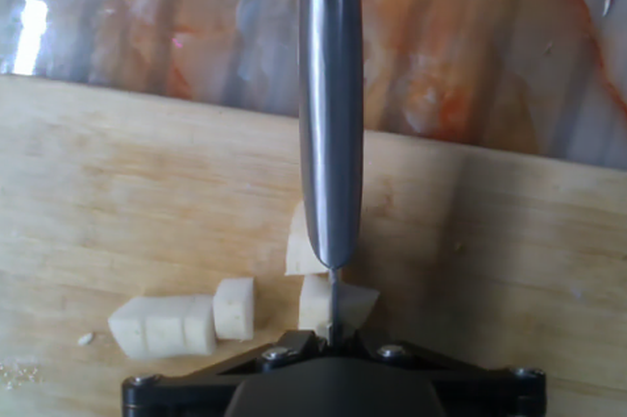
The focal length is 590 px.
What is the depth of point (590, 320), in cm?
26.7
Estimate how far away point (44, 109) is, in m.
0.29
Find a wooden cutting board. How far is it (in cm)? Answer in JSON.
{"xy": [140, 186], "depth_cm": 28.6}
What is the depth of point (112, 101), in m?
0.28
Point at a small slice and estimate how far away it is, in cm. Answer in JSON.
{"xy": [233, 294], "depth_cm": 26.5}
